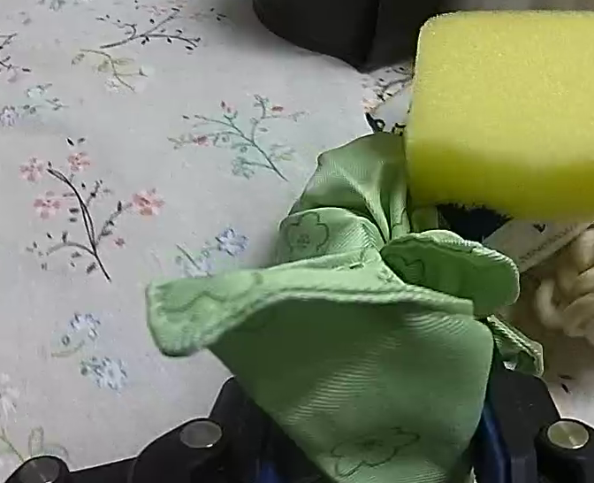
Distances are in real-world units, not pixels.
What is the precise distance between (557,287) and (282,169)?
0.099 metres

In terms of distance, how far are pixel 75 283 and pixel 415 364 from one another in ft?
0.363

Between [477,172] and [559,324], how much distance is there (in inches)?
2.29

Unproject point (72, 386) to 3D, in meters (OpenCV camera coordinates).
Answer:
(-0.061, 0.039, 0.135)

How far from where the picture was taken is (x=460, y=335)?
81mm

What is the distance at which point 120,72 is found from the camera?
210 mm

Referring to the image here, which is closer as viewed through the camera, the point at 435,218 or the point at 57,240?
the point at 435,218

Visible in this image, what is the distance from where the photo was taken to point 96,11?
23.4 centimetres

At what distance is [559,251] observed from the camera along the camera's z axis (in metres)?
0.132

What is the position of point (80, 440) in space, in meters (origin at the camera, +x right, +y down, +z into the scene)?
(-0.057, 0.051, 0.126)

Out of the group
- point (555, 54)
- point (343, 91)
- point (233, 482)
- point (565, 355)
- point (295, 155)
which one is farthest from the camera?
point (343, 91)

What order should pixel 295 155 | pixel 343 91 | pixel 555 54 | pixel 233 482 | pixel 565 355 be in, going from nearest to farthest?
pixel 233 482 < pixel 555 54 < pixel 565 355 < pixel 295 155 < pixel 343 91

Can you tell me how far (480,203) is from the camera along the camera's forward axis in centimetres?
11.1

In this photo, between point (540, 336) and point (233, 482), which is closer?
point (233, 482)

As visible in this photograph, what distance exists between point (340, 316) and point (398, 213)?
0.147 ft

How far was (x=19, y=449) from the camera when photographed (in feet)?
0.399

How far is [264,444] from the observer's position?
0.275ft

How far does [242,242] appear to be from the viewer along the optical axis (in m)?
0.168

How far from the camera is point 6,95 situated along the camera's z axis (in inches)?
7.67

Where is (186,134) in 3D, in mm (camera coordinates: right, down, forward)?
(-41, -38, 192)

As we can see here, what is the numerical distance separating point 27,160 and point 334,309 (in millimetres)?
148

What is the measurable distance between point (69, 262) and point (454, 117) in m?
0.118
